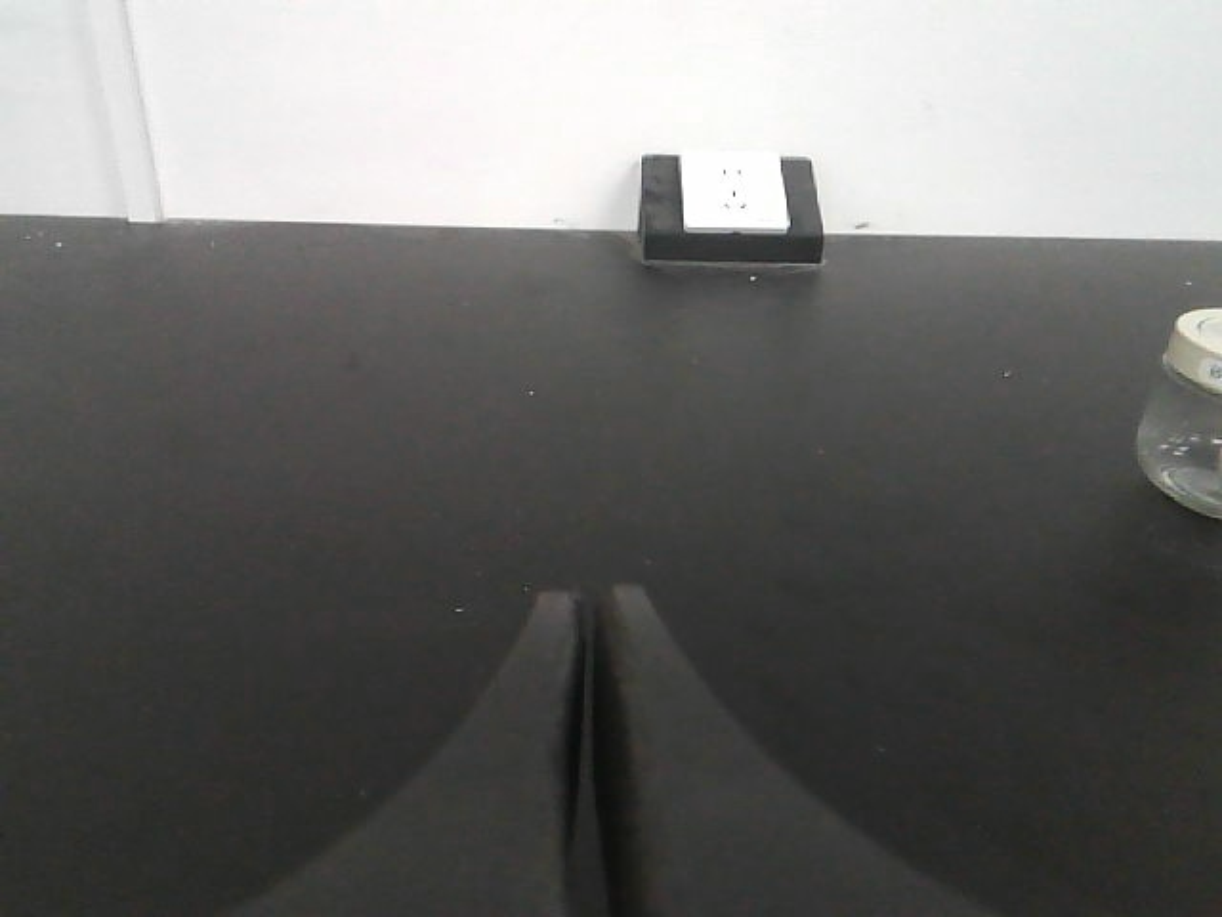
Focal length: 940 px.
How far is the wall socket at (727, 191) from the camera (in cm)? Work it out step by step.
Real span ≈ 8.6 cm
Opposite edges: (682, 191), (785, 191)
Apparent span = 785 − 682 = 103 px
Distance from the camera = focal length × real span / apparent span = 940 × 8.6 / 103 = 78.5 cm
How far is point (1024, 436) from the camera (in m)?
0.507
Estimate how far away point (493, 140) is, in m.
0.810
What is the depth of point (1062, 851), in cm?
27.4
